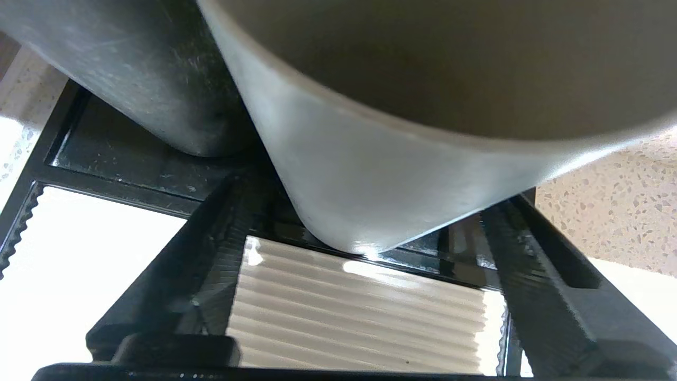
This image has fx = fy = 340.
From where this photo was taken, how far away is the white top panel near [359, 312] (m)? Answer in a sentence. Relative to the camera, the white top panel near [359, 312] sits at a depth of 0.137 m.
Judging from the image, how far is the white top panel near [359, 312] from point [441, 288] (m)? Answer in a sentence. The segment joining the white top panel near [359, 312] and point [441, 288] has a length of 0.034 m.
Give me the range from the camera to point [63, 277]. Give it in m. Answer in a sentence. The depth at point [63, 277] is 0.135 m.
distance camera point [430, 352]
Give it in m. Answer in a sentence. The distance between the camera and point [430, 352] comes out to 0.135 m.
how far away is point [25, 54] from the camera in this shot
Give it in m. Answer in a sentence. The distance between the camera and point [25, 54] comes out to 0.191 m.
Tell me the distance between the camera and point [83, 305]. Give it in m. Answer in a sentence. Point [83, 305] sits 0.132 m from the camera.
